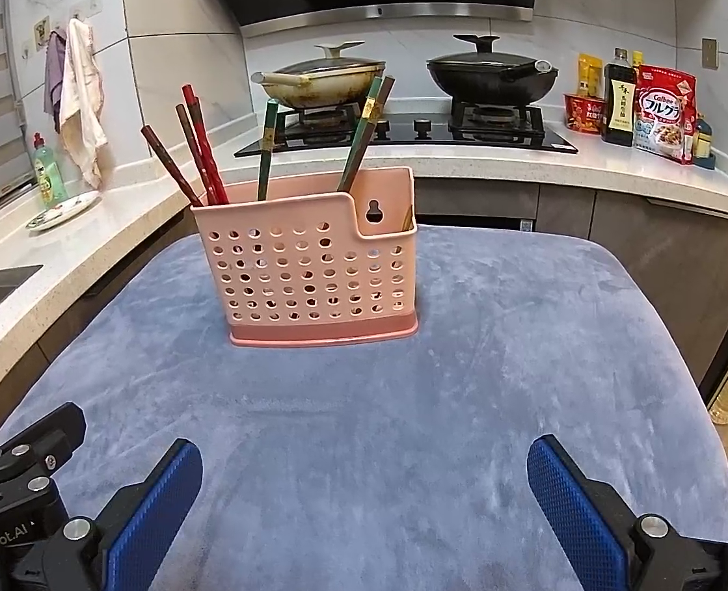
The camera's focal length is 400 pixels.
What's the depth to the surface at [403, 373]? [cm]
Answer: About 34.1 cm
Camera-to-surface at [290, 389] range? [cm]
Answer: About 33.3 cm
Report the depth value at the surface at [671, 351]. [cm]
Answer: About 32.3 cm
For this image, determine the depth of the surface at [242, 65]. [cm]
Answer: About 115.4 cm
Along the viewing direction, how far away is the surface at [242, 236]? [cm]
Answer: About 32.0 cm
Tell me how far into the scene the surface at [533, 27] sits, measured from the camera. [cm]
Answer: About 96.4 cm
Give the depth of the surface at [468, 573] relative to the camera. [cm]
Answer: About 19.2 cm
